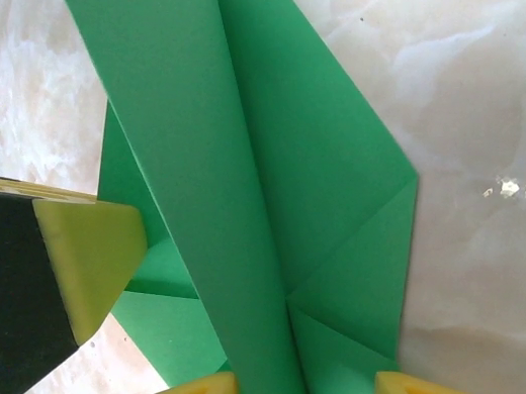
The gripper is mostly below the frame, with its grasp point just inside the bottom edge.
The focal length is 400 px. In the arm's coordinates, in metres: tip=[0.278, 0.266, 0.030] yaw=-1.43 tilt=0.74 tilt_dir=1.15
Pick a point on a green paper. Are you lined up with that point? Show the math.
Green paper: at (340, 368)
Going straight down, the gripper lands at: (351, 364)
Offset right in the picture ≈ -0.003 m
Offset up in the picture ≈ -0.003 m
Picture right, in the arm's axes = (cos(yaw), sin(yaw)) = (cos(-1.43), sin(-1.43)) = (0.140, -0.990)
Picture up, in the arm's axes = (-sin(yaw), cos(yaw)) = (0.990, 0.140)
Move = offset right * picture right + offset up * picture up = -0.003 * (0.140, -0.990) + (-0.003) * (0.990, 0.140) = (-0.003, 0.003) m
Goal = tip + move = (0.278, 0.266) + (-0.003, 0.003) = (0.275, 0.269) m
Length of the move = sqrt((-0.003)^2 + 0.003^2) = 0.004 m
Lined up (within 0.02 m)? 0.004 < 0.02, so yes
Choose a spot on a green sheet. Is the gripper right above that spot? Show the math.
Green sheet: at (277, 185)
Going straight down, the gripper lands at: (351, 364)
Offset right in the picture ≈ -0.022 m
Offset up in the picture ≈ 0.050 m
Picture right, in the arm's axes = (cos(yaw), sin(yaw)) = (cos(-1.43), sin(-1.43)) = (0.140, -0.990)
Picture up, in the arm's axes = (-sin(yaw), cos(yaw)) = (0.990, 0.140)
Move = offset right * picture right + offset up * picture up = -0.022 * (0.140, -0.990) + 0.050 * (0.990, 0.140) = (0.046, 0.029) m
Goal = tip + move = (0.278, 0.266) + (0.046, 0.029) = (0.324, 0.295) m
Length of the move = sqrt(0.046^2 + 0.029^2) = 0.054 m
Lined up (within 0.02 m)? 0.054 >= 0.02, so no
